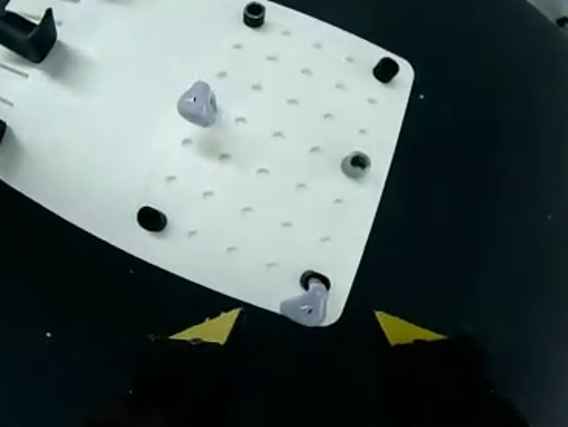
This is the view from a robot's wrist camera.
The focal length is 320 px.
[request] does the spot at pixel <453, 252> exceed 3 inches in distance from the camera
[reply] yes
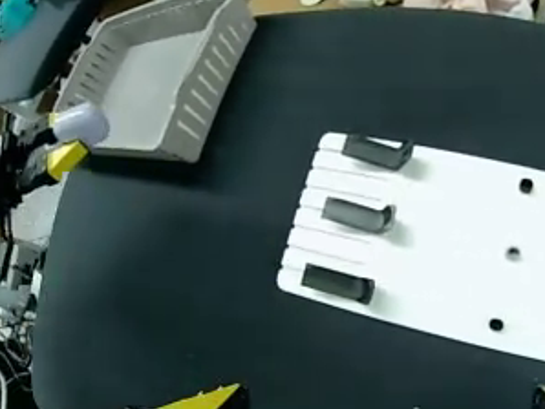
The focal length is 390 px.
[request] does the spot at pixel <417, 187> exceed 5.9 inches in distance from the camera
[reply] yes
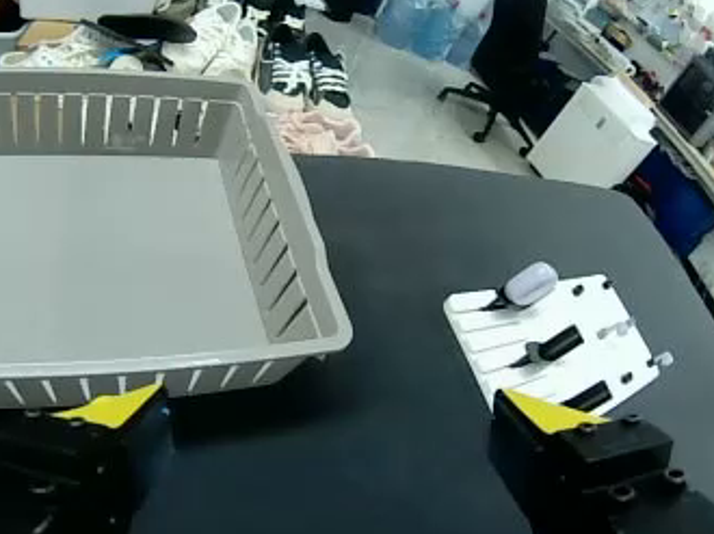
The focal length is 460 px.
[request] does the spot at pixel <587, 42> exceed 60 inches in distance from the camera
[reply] yes
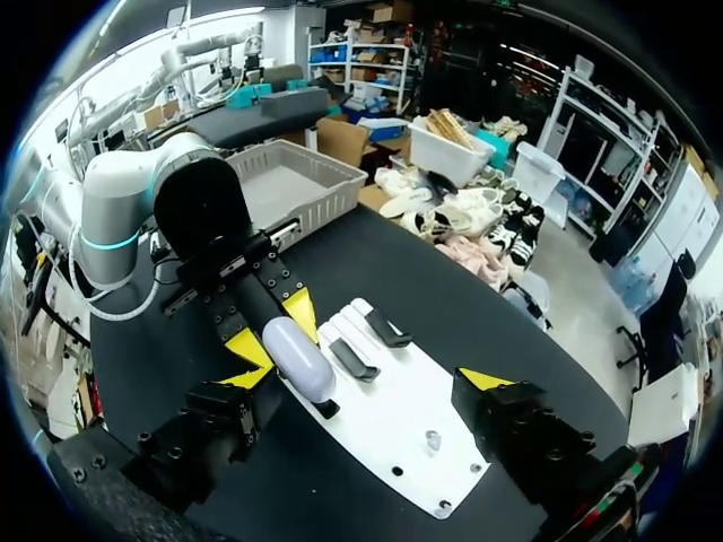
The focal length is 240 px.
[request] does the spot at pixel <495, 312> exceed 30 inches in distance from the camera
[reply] no
